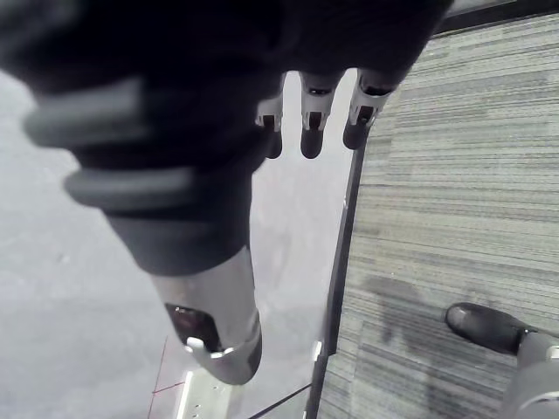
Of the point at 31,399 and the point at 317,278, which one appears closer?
the point at 31,399

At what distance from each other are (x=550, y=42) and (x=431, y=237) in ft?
1.489

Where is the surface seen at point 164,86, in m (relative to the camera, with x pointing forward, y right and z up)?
(0.038, -0.016, 0.019)

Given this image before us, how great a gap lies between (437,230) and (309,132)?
516mm

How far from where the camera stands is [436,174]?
0.575 metres

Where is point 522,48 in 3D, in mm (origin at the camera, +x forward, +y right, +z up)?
(524, 512, 350)

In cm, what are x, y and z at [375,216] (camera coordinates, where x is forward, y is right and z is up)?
(63.0, 24.5, 0.8)

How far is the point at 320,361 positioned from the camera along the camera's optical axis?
598 mm

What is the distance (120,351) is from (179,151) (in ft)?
0.911

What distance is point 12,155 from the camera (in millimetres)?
177

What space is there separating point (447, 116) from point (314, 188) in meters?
0.357

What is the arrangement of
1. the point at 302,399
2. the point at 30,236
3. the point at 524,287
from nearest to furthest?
the point at 30,236, the point at 524,287, the point at 302,399

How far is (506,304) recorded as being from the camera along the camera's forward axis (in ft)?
1.526

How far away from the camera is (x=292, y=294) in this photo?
48.3 cm

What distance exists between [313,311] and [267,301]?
0.565ft

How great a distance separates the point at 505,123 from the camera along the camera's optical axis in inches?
20.47

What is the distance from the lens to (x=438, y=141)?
58.5 centimetres

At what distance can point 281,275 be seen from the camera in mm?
450

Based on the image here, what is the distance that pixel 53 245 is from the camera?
20.0cm

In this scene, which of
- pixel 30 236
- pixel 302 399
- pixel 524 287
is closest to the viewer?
pixel 30 236

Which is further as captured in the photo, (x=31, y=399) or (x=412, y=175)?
(x=412, y=175)

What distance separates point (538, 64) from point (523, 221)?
32.1 cm

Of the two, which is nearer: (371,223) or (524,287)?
(524,287)
